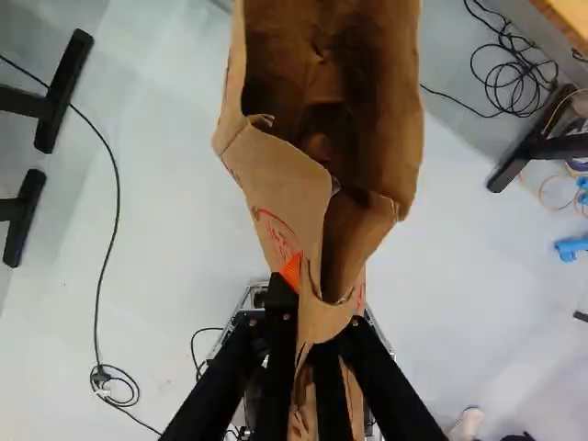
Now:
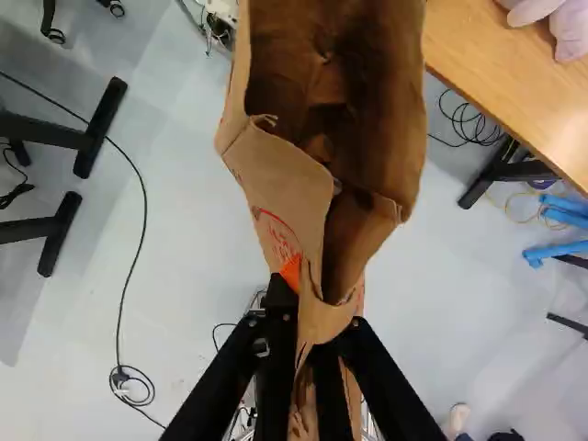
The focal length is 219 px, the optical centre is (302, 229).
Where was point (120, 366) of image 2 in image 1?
[101, 365]
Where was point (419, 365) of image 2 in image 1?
[431, 367]
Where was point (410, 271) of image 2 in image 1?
[426, 264]
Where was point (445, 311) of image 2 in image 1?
[463, 310]
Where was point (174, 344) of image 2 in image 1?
[158, 342]
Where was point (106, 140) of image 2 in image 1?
[69, 107]
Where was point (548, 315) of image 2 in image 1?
[576, 314]
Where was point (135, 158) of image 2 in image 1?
[104, 128]
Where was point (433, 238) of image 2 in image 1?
[455, 227]
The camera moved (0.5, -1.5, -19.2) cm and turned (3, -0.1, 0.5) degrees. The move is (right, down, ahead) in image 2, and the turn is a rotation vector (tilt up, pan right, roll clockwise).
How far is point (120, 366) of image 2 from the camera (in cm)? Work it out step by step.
Same point in image 1: (101, 365)
Lens distortion: too large to triangulate
Estimated depth ≈ 147.4 cm
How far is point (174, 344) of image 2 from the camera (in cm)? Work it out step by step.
Same point in image 1: (158, 342)
Lens distortion: small
Corrected for the turn = (158, 342) rotated by (-3, 0.1, -0.5) degrees = (155, 358)
Parallax in x = 155 − 174 = -19 px
Pixels from centre = 155 − 302 = -147 px
Depth = (focal length × move right − pixels from centre × move ahead) ÷ parallax = (219 × 0.5 − (-147) × (-19.2)) ÷ (-19) = (109.5 − 2822.4) ÷ (-19) = -2712.9 ÷ (-19) = 142.8 cm
